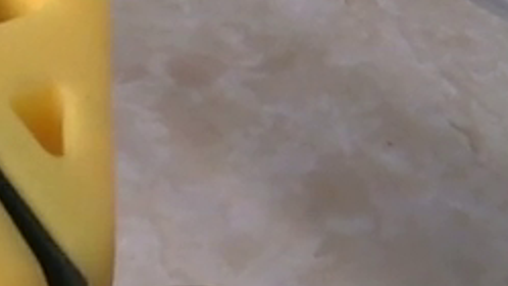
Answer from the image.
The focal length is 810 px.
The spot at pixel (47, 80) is 310 mm above the counter.
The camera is 355 mm above the counter.
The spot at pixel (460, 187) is 0 mm above the counter.
